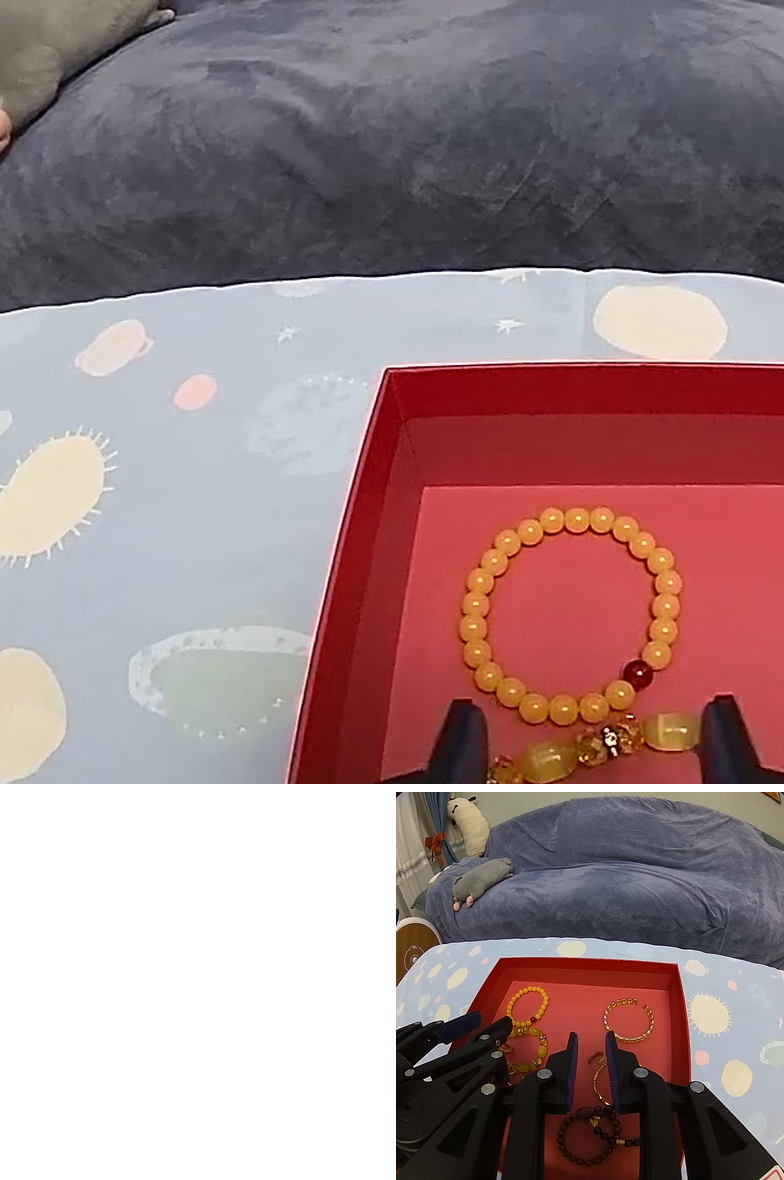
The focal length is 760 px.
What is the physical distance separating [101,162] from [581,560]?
0.757 metres

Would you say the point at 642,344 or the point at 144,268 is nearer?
the point at 642,344

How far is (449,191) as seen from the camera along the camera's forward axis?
2.261ft

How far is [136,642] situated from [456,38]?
656mm

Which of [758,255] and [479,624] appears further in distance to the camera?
[758,255]

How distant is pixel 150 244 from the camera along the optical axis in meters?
0.794

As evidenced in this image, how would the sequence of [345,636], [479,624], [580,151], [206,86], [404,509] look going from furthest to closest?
[206,86] > [580,151] > [404,509] > [479,624] > [345,636]

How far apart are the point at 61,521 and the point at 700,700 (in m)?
0.230

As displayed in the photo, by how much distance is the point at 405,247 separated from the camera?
731 millimetres

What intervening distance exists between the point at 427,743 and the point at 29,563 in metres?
0.169

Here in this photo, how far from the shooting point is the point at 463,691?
0.593 ft

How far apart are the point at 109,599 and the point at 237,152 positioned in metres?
0.587

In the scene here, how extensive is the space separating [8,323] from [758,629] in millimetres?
403

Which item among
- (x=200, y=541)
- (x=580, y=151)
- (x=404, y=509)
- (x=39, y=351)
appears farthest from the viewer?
(x=580, y=151)

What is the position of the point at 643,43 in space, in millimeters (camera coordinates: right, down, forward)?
(211, -335, 628)

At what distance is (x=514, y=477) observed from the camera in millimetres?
221

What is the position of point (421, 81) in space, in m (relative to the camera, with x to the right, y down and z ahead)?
(0.014, -0.294, 0.675)

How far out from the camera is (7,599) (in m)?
0.246

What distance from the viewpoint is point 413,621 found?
199mm

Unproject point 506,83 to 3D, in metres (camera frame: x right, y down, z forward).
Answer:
(0.089, -0.286, 0.650)

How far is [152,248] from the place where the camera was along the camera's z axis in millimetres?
797

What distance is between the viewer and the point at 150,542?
0.248 meters

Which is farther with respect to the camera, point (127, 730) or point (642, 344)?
point (642, 344)
